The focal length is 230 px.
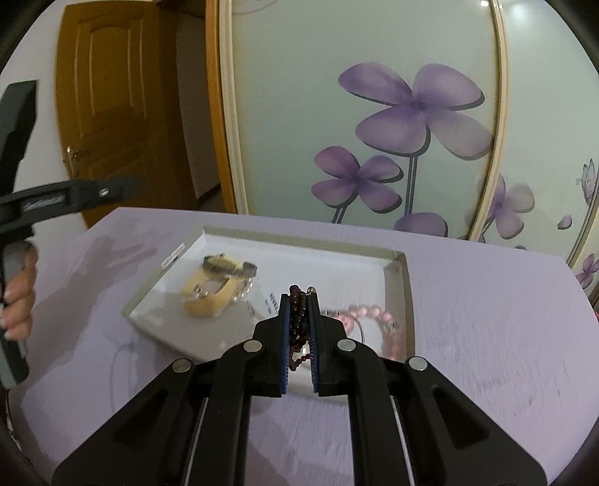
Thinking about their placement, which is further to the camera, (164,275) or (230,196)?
(230,196)

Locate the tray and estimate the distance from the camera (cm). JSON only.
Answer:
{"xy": [397, 269], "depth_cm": 26.0}

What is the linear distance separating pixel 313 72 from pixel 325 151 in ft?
0.739

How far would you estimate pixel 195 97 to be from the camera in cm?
154.2

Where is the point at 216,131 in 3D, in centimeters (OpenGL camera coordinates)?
(-25.1, 33.7, -60.9)

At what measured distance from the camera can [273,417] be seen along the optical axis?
5.44 inches

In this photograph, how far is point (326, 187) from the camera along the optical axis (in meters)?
0.656

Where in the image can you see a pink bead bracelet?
(369,312)

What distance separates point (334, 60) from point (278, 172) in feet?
1.213

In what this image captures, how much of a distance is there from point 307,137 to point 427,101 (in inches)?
13.52

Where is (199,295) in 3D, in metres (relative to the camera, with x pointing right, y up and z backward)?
(-0.102, -0.055, -0.215)

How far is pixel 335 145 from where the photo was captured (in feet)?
1.893

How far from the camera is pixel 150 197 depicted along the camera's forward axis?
1355mm

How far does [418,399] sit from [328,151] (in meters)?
0.620

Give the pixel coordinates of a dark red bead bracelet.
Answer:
[298,325]

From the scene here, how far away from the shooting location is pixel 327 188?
0.659 metres

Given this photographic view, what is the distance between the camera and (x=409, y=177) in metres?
0.570

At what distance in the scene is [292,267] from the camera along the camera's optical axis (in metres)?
0.281

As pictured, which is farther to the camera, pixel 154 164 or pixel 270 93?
pixel 154 164

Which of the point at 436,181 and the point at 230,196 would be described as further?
the point at 230,196
